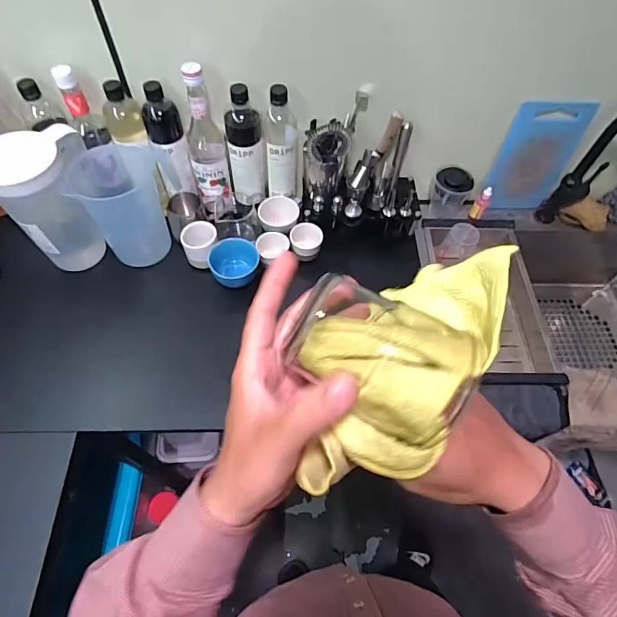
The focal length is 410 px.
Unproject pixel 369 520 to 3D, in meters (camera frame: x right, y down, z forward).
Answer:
(0.210, 0.732, 1.409)

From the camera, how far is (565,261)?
0.928 m

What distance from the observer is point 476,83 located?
767 mm

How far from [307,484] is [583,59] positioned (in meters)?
0.855

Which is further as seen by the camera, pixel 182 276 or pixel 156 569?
pixel 182 276

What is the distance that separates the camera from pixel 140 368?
919 millimetres

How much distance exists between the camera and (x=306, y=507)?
55.90 inches

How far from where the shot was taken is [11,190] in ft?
2.059

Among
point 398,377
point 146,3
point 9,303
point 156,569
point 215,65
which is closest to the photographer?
point 398,377

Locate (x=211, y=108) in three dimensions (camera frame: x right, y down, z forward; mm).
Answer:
(-175, -362, 738)

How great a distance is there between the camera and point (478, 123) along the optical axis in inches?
31.88

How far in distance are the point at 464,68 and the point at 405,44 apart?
0.120m

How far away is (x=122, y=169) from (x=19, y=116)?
7.15 inches

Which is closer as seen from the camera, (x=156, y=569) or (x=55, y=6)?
(x=156, y=569)

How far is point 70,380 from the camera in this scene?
0.834 meters

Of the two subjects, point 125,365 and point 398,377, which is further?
point 125,365

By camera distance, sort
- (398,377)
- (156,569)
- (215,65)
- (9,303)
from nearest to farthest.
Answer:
(398,377) → (156,569) → (215,65) → (9,303)

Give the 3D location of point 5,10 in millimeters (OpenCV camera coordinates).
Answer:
(-489, -481, 660)

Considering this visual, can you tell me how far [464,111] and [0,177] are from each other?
2.677 ft

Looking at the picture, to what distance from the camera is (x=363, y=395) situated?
0.818ft

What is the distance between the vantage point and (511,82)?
751 mm

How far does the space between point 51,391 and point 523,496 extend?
84.4 centimetres

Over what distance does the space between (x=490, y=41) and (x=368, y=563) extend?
1.465m
